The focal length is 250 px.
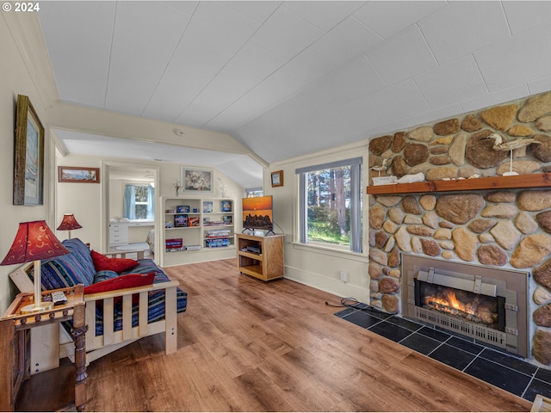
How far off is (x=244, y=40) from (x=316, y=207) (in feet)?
8.40

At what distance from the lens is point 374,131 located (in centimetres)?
288

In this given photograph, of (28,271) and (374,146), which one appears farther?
(374,146)

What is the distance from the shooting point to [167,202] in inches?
216

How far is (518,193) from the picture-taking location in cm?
198

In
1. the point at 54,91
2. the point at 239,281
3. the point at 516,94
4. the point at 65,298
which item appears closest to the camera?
the point at 65,298

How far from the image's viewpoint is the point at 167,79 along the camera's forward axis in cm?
249

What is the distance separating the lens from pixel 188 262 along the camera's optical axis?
5469mm

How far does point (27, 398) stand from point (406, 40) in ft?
11.5

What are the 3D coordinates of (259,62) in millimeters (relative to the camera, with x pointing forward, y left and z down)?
(2205, 139, -1257)

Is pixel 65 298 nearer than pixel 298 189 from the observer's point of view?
Yes

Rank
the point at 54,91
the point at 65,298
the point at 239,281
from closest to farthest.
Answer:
the point at 65,298
the point at 54,91
the point at 239,281

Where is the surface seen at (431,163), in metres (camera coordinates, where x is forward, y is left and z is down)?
(2.47, -1.53, -0.42)

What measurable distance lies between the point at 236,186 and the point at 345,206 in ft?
11.8

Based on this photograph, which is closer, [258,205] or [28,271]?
[28,271]

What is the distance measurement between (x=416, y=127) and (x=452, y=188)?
2.49 feet

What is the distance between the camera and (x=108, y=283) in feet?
6.14

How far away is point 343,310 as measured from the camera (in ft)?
9.57

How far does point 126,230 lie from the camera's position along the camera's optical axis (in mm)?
6711

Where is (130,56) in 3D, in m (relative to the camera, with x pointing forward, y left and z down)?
(2.10, 1.20, -1.25)

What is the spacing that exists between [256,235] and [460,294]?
288 centimetres

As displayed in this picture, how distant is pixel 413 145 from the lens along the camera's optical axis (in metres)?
2.60

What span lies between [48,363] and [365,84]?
11.2 feet
